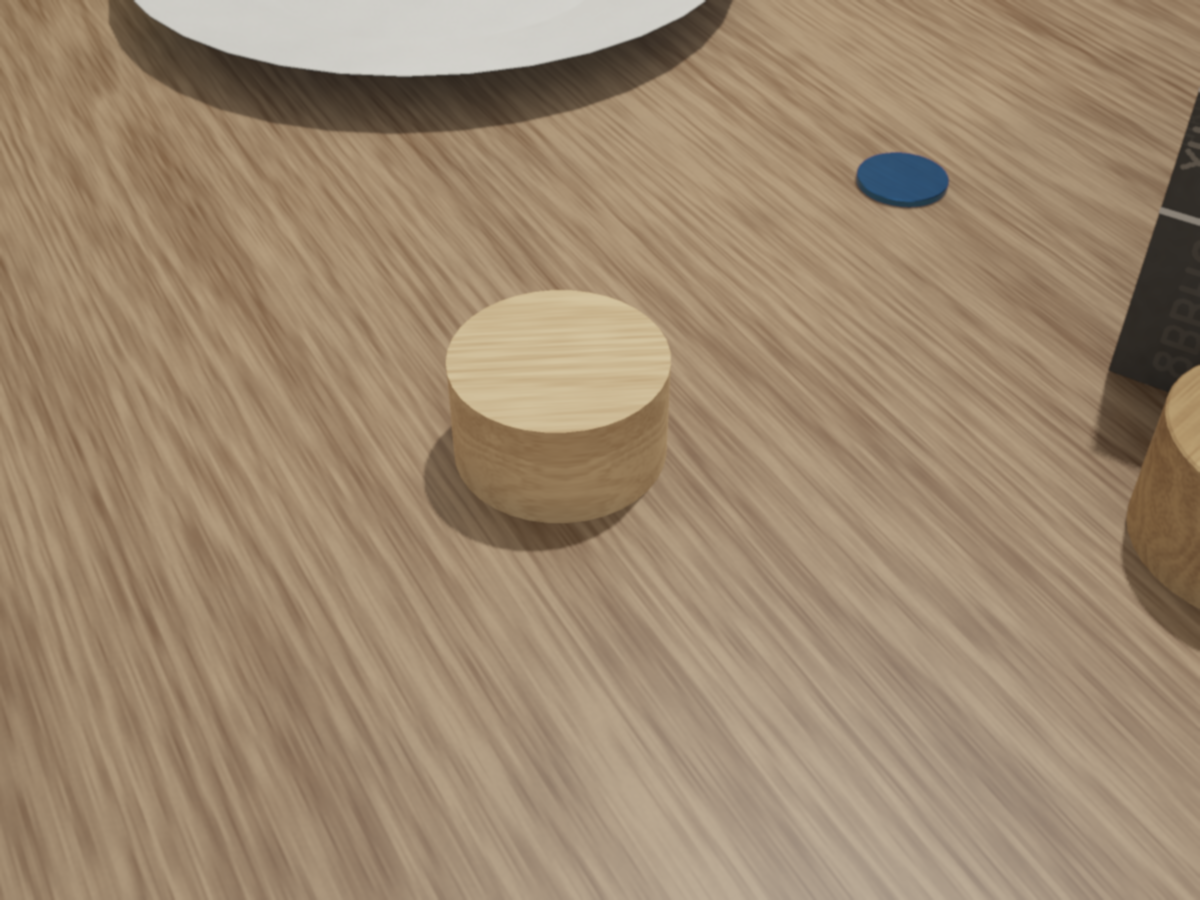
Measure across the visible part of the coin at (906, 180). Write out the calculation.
Physical span ≈ 2.1 cm
Endpoints: (856, 180), (948, 180)
Span in the image = 948 − 856 = 92 px
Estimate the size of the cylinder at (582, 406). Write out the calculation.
Physical span ≈ 3.7 cm
Endpoints: (450, 406), (668, 406)
Span in the image = 668 − 450 = 218 px
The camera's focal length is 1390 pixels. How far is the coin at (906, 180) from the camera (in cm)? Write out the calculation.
Distance = focal length × physical span ÷ span in the image = 1390 × 2.1 ÷ 92 = 31.7 cm
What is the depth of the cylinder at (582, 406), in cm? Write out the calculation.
Distance = focal length × physical span ÷ span in the image = 1390 × 3.7 ÷ 218 = 23.6 cm
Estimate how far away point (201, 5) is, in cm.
36.0
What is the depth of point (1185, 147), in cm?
23.6
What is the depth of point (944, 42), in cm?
37.2
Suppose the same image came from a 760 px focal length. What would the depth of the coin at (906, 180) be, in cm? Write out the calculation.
Distance = focal length × physical span ÷ span in the image = 760 × 2.1 ÷ 92 = 17.3 cm
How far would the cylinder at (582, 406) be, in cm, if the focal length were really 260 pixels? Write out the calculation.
Distance = focal length × physical span ÷ span in the image = 260 × 3.7 ÷ 218 = 4.4 cm
